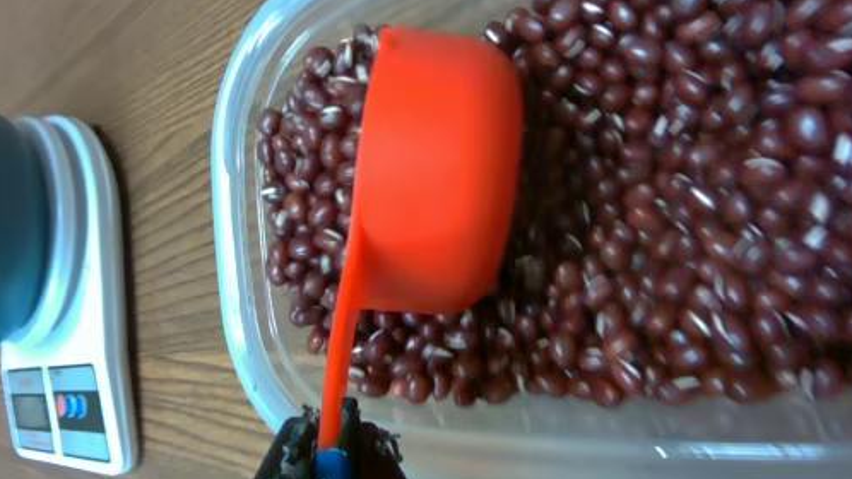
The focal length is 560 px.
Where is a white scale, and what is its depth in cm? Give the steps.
Location: (64, 356)
Opposite edges: (48, 116), (73, 466)
Span in the image = √((73 − 48)² + (466 − 116)²) = 351 px
Actual span ≈ 21.2 cm
Distance = focal length × actual span ÷ span in the image = 560 × 21.2 ÷ 351 = 33.8 cm
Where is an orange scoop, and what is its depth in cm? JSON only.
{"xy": [440, 139], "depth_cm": 10.1}
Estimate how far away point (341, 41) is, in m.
0.136
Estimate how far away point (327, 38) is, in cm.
13.9
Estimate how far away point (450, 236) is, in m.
0.103
